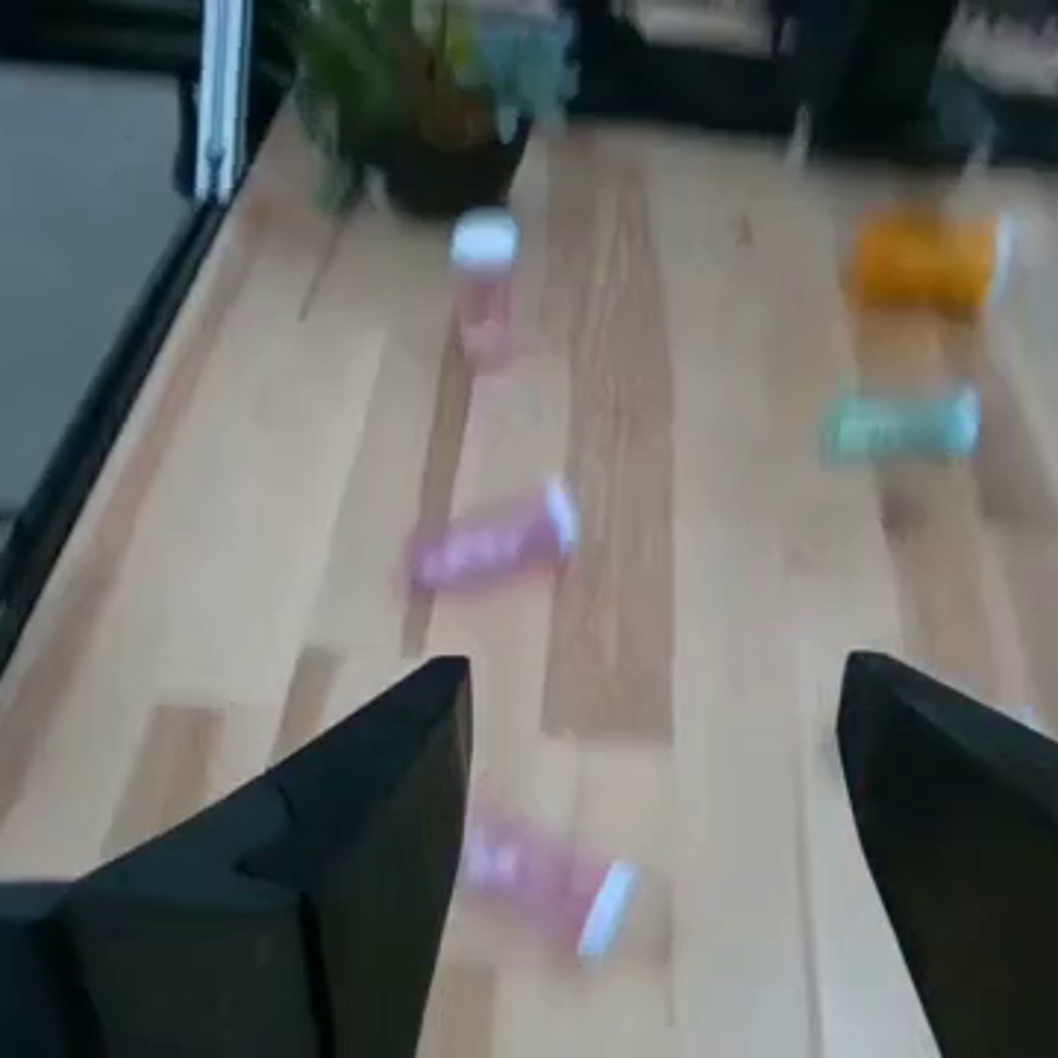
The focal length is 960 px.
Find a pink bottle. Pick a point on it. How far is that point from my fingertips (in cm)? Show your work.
Where the fingertips would meet: at (663, 698), depth ~ 10.9 cm
Pink bottle: at (509, 539), depth ~ 36.7 cm
Ahead = object depth - fingertip depth = 36.7 - 10.9 = 25.8 cm
Right of the fingertips ~ -3.4 cm
Down from the fingertips ~ -1.7 cm
Total distance = sqrt(ahead**2 + right**2 + down**2) = sqrt(25.8**2 + (-3.4)**2 + (-1.7)**2) = 26.1 cm
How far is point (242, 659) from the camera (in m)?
0.33
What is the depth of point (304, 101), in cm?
45.1
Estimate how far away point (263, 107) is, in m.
0.53
